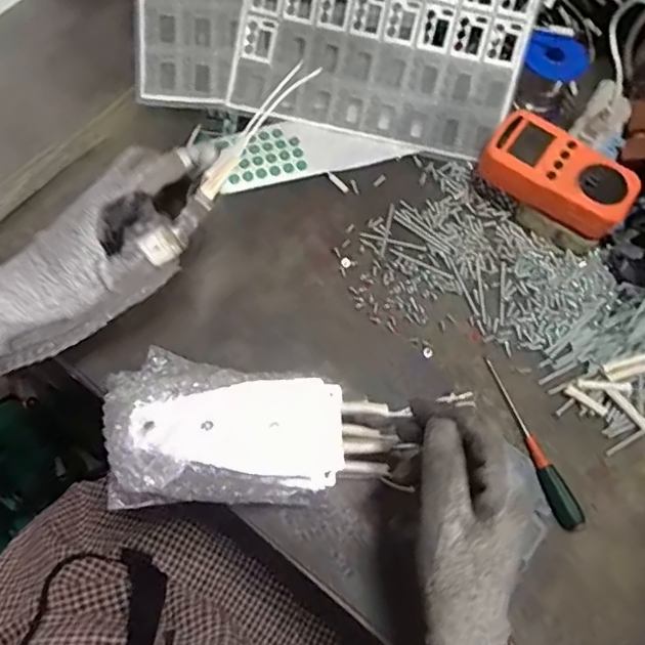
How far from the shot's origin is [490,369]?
49.5 centimetres

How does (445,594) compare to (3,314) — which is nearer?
(445,594)

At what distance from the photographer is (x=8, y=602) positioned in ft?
1.81

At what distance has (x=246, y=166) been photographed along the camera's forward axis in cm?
53.9

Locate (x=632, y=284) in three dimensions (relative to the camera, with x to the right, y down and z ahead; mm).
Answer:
(270, -33, 508)

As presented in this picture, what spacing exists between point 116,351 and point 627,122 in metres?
0.51

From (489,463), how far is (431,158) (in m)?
0.34

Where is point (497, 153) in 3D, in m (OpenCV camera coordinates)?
(0.151, -0.146, 0.504)

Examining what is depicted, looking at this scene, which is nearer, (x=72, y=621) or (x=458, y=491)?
(x=458, y=491)

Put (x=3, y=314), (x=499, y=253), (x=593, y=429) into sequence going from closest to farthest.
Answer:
(x=3, y=314)
(x=593, y=429)
(x=499, y=253)

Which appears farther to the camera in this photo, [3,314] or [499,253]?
[499,253]

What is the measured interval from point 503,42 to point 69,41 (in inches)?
16.86

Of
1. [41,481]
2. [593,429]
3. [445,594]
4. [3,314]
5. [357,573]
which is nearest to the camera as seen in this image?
[445,594]

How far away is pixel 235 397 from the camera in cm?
40.9

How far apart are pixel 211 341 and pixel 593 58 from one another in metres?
0.49

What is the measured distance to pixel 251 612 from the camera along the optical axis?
24.17 inches

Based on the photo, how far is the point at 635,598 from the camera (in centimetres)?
42.8

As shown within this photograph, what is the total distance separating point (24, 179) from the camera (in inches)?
20.80

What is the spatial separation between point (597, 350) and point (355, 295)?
21.2cm

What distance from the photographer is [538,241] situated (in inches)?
21.15

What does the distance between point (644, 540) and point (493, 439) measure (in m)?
0.21

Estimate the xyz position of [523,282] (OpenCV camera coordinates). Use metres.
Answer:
(0.181, -0.036, 0.525)

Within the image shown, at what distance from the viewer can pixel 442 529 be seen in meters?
0.32
